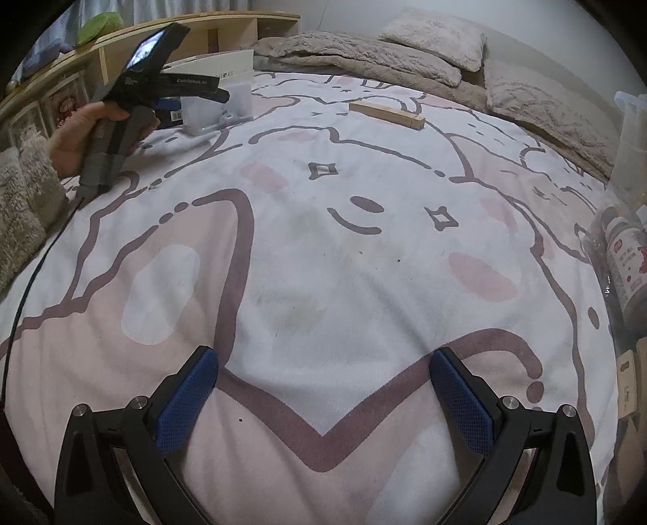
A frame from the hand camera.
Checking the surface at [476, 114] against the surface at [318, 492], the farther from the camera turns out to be the surface at [476, 114].
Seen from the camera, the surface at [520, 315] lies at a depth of 0.110 metres.
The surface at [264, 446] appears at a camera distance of 0.072 metres.
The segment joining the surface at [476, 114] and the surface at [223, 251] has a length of 0.654 metres.
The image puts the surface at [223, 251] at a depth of 0.130 metres.
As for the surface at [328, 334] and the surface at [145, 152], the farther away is the surface at [145, 152].
